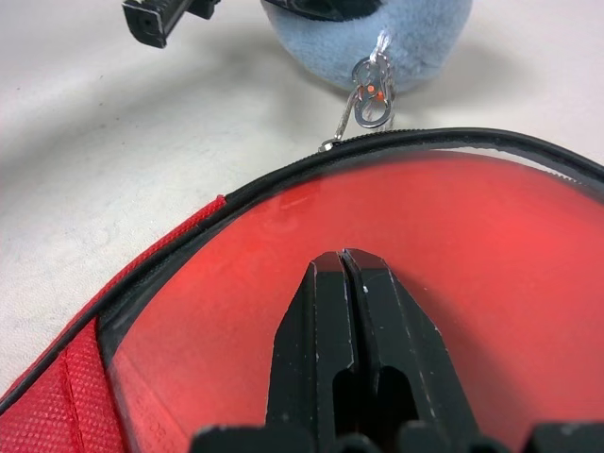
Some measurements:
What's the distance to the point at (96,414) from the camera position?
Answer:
about 0.092 metres
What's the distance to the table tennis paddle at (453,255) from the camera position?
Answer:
about 0.108 metres
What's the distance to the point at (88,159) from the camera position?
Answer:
about 0.184 metres
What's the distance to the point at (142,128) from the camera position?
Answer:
about 0.194 metres
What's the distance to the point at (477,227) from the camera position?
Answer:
about 0.112 metres
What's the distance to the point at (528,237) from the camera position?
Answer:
about 0.108 metres
